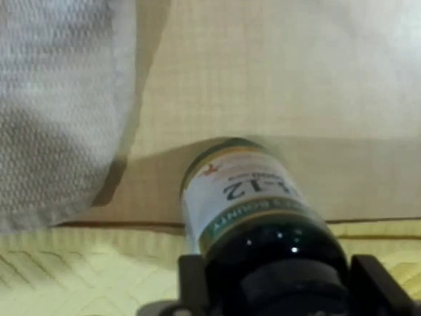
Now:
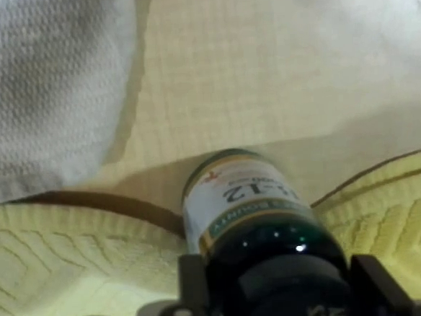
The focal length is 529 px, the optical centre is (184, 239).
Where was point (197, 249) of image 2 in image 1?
moved
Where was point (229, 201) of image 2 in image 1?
moved
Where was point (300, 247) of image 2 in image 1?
moved
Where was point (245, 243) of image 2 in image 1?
moved
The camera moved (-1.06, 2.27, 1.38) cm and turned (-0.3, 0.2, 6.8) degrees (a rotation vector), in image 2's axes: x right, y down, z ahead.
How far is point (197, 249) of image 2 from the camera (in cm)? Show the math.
In image 1: it moved, so can't triangulate
Depth by eye ≈ 19.0 cm
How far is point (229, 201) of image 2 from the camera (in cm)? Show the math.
In image 1: it moved, so can't triangulate
Depth by eye ≈ 18.6 cm
